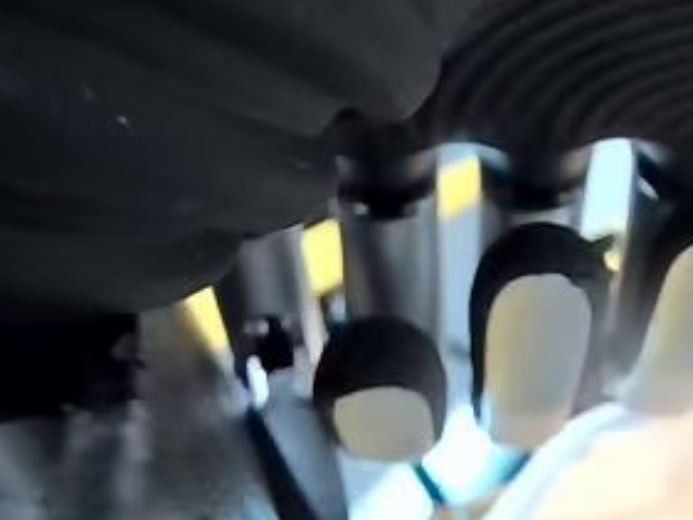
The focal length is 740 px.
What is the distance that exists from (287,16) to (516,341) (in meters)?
0.060

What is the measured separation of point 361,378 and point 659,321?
0.043m

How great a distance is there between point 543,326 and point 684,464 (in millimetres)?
340

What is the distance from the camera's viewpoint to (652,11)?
72 mm

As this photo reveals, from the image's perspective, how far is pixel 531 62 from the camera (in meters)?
0.081

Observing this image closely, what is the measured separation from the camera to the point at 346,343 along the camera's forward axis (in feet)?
0.355

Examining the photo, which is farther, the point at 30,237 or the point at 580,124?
the point at 580,124

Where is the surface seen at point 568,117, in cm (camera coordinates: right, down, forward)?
(2.5, -1.6, 8.8)

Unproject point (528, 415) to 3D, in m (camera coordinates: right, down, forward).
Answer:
(0.027, 0.023, 0.108)

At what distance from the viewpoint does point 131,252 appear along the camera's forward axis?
7.0cm

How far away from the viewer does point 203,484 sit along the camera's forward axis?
7.2 cm

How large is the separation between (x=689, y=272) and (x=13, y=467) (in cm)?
8.5

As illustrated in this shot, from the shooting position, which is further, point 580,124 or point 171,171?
point 580,124

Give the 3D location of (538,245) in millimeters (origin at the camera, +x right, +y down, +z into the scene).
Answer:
(26, -2, 101)

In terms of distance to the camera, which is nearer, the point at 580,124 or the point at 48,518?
the point at 48,518

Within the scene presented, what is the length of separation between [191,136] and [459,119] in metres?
0.038

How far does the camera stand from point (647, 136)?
9.0cm

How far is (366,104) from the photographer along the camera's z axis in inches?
2.70

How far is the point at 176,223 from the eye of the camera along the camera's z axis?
0.069m

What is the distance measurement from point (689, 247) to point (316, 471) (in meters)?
0.058

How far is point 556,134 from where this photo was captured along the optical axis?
0.299 ft
